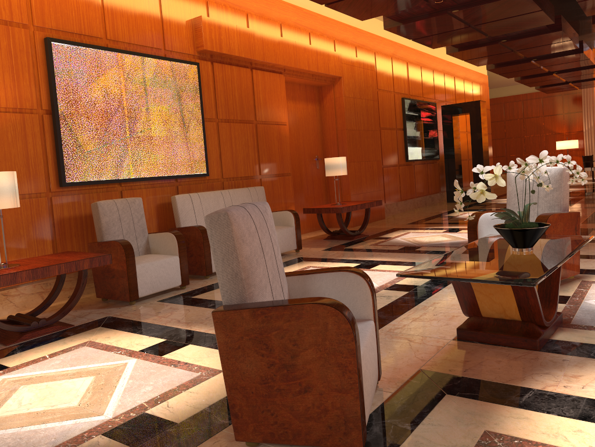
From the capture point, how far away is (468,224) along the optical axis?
4671 millimetres

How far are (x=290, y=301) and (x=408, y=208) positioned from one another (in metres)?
10.2

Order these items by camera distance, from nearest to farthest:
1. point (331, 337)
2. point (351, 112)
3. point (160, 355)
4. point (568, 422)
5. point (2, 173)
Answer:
point (331, 337), point (568, 422), point (160, 355), point (2, 173), point (351, 112)

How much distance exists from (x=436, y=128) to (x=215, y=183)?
8.03 metres

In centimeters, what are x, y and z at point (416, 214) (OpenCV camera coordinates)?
(254, 25, 1093)

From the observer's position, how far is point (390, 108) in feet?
36.7

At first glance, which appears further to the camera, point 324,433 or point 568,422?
point 568,422

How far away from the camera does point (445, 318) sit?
11.7 feet

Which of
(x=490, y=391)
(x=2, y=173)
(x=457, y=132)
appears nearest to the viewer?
(x=490, y=391)

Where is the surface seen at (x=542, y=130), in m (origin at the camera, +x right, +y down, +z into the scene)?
(10.67, -3.16, 22.42)

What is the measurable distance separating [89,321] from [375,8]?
549 cm

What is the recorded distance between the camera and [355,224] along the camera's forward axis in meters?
9.54

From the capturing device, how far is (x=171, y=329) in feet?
12.6

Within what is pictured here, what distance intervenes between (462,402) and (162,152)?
467 cm

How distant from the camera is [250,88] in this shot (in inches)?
294

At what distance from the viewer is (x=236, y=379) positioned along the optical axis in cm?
203

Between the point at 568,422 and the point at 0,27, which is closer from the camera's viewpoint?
the point at 568,422

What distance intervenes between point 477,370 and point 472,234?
7.07 feet

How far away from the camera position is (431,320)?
3566 mm

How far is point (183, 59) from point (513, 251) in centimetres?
475

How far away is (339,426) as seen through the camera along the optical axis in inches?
76.2

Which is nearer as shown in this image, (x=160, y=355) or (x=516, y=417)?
(x=516, y=417)

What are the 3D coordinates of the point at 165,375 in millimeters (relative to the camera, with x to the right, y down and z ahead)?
(-755, 982, 2941)
